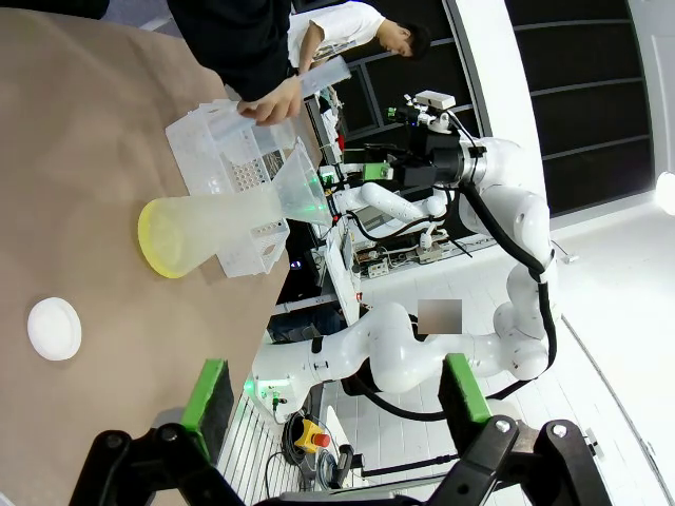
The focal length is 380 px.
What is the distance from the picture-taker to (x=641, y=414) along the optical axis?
2104mm

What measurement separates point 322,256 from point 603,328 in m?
2.784

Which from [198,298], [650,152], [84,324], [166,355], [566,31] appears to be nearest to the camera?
[84,324]

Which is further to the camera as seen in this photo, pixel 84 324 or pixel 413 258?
pixel 413 258

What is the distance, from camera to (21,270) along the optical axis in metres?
0.236

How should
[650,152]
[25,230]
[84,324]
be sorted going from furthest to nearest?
[650,152]
[84,324]
[25,230]

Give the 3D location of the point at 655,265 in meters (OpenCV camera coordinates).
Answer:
(3.707, 0.063, 3.307)

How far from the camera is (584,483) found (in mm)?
68

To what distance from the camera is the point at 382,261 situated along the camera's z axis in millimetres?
5239

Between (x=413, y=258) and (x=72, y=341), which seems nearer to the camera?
(x=72, y=341)

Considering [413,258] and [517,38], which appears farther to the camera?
[413,258]

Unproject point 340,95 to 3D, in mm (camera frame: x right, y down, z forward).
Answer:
(63, -2160, 4710)

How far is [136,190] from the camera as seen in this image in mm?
426

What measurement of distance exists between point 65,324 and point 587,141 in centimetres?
569.7

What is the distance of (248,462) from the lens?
74.6 cm

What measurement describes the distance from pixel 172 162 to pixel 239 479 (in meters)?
0.628

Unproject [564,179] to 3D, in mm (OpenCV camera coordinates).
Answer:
(3179, -1109, 4557)

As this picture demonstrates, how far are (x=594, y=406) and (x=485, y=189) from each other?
2.877 metres

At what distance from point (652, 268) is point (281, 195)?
4701mm

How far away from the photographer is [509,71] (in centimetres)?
390.3

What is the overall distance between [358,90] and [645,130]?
4.360 m

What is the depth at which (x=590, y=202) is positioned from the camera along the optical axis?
184.60 inches

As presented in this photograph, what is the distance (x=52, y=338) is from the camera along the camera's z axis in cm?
24.4
